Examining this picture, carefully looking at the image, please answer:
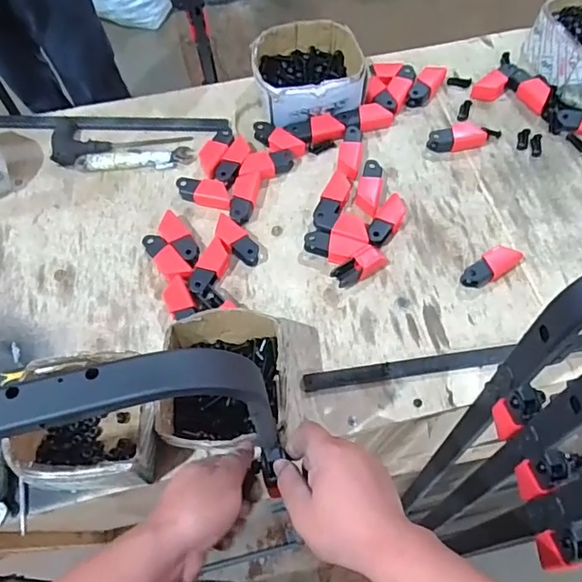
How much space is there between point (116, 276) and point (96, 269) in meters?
0.033

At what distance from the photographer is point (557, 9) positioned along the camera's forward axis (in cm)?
93.9

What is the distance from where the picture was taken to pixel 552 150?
0.861 metres

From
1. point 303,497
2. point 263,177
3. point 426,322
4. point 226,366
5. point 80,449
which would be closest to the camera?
point 226,366

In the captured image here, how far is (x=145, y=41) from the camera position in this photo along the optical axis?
7.620 ft

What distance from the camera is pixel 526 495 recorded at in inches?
21.00

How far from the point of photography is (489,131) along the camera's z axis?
870mm

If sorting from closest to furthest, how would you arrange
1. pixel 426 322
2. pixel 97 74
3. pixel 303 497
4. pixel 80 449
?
pixel 303 497 → pixel 80 449 → pixel 426 322 → pixel 97 74

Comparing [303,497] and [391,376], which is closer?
[303,497]

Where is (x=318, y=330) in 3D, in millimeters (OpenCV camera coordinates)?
(37, 52, 702)

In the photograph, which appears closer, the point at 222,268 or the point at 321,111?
the point at 222,268

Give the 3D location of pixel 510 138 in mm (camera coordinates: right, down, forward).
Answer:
(364, -253, 867)

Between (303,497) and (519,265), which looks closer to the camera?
(303,497)

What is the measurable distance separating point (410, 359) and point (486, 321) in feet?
0.418

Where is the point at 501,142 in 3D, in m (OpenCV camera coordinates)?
(0.347, -0.245, 0.862)

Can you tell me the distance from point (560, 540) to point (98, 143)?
80.9 centimetres

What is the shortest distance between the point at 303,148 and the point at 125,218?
0.297 m

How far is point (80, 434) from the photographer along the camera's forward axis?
633 millimetres

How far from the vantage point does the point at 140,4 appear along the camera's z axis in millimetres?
2232

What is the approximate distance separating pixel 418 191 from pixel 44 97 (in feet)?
4.146

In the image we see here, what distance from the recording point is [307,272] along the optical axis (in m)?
0.744

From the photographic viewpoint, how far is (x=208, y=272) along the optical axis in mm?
721

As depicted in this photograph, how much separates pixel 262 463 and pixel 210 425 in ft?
0.512
